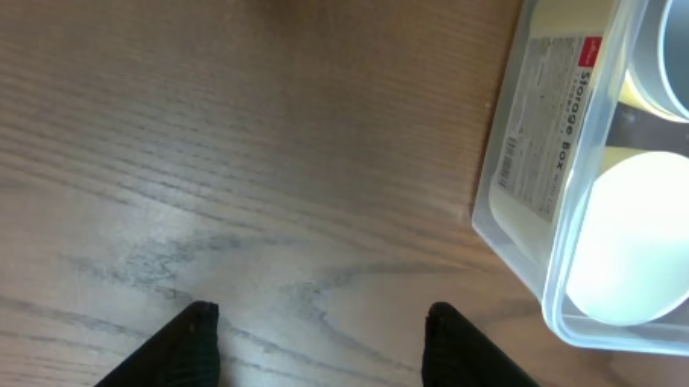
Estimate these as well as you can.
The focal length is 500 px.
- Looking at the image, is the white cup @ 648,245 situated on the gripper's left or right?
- Right
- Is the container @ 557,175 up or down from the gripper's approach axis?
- Down
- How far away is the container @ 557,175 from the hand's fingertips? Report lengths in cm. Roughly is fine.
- 15 cm
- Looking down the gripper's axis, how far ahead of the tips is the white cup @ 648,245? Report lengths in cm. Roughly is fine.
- 10 cm
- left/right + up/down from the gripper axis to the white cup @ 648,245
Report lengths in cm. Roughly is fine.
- 14 cm right, 5 cm down
